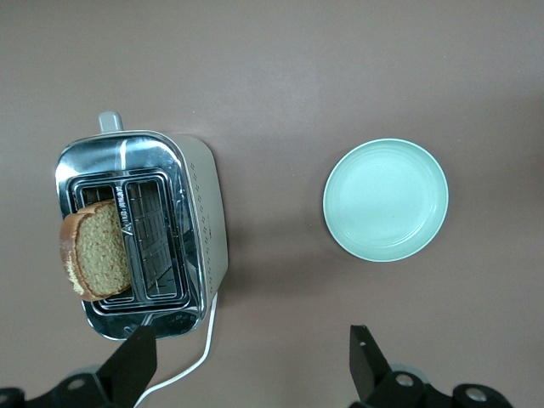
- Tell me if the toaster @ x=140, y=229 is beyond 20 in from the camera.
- No.
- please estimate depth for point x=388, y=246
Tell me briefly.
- 21.7 in, roughly.
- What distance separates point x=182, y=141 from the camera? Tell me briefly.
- About 16.2 in.
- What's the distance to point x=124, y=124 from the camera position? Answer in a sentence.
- The depth is 20.9 in.
